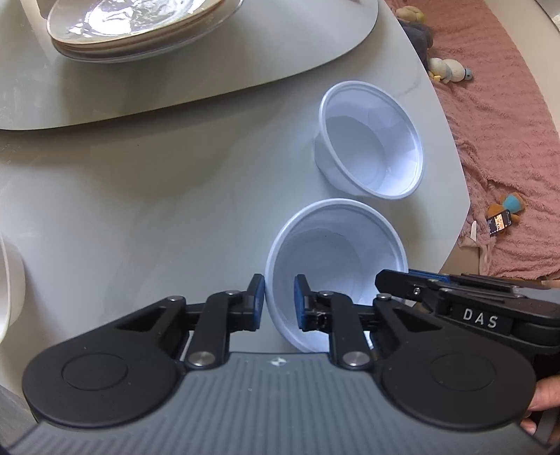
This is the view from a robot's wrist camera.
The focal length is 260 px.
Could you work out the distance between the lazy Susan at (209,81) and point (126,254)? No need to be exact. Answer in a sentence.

The 3D distance between the lazy Susan at (209,81) and point (126,254) comes to 6 inches.

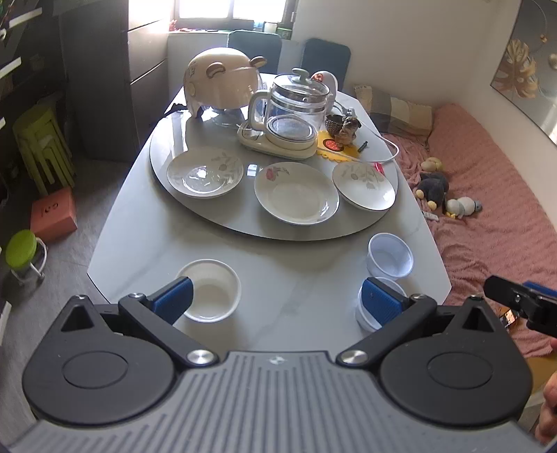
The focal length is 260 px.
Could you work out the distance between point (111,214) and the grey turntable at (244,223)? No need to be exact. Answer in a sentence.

The 3D distance between point (111,214) and the grey turntable at (244,223) comes to 13 inches.

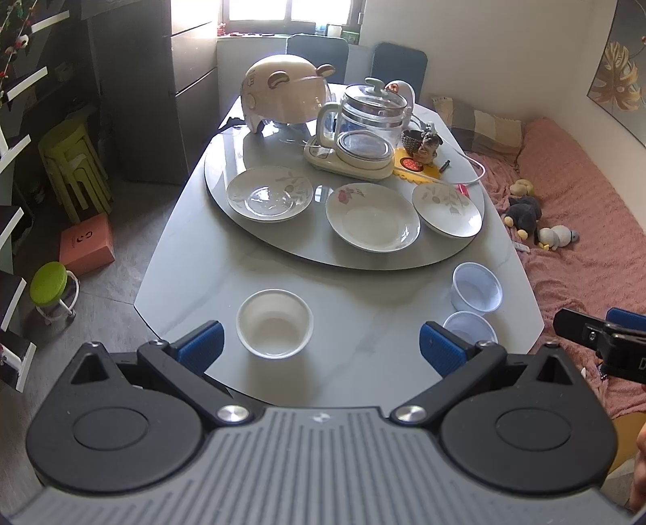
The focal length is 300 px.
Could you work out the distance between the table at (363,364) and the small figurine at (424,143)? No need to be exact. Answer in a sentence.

The 3D distance between the table at (363,364) and the small figurine at (424,143) comes to 24 inches.

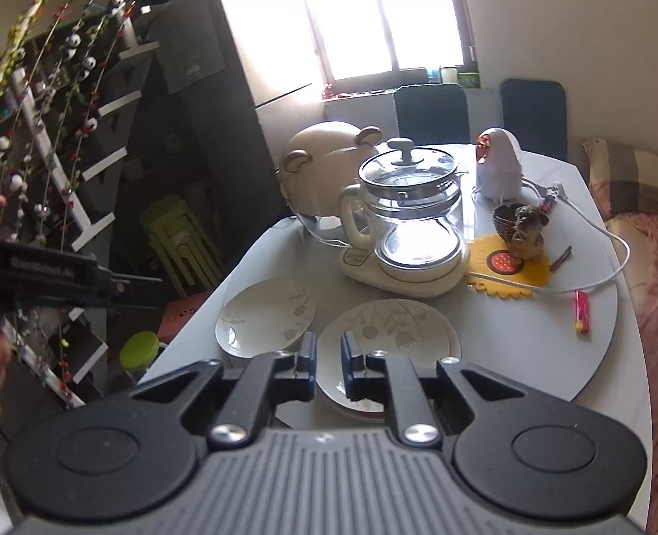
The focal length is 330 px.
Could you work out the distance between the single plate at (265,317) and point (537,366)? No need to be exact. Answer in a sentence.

The 3D distance between the single plate at (265,317) and point (537,366) comes to 18 inches.

